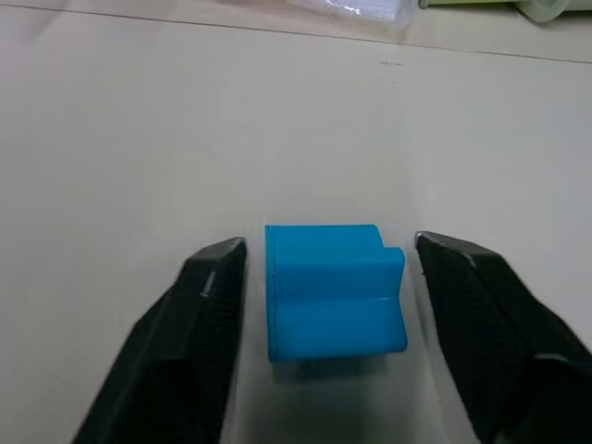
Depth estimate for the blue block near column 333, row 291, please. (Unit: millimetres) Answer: around 83 millimetres
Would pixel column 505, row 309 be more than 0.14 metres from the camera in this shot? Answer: no
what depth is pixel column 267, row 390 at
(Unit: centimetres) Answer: around 8.5 centimetres
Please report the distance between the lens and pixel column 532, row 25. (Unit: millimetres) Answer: around 206 millimetres
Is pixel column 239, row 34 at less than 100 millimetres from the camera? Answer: no
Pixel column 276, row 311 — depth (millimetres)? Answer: around 82 millimetres
